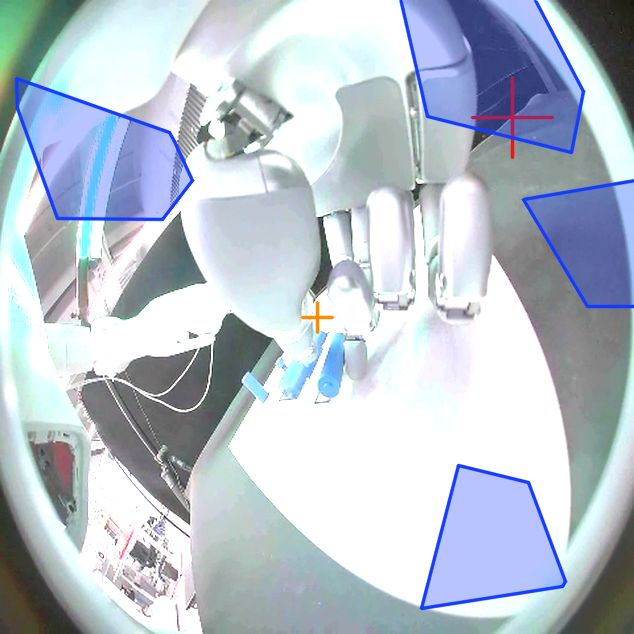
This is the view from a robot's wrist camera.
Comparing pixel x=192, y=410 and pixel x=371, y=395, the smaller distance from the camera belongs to pixel x=371, y=395.
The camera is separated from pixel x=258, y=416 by 24 cm.
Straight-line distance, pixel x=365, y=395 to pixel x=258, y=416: 20 cm.
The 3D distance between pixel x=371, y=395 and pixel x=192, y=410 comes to 73 cm.
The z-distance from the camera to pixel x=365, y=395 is 11 cm.
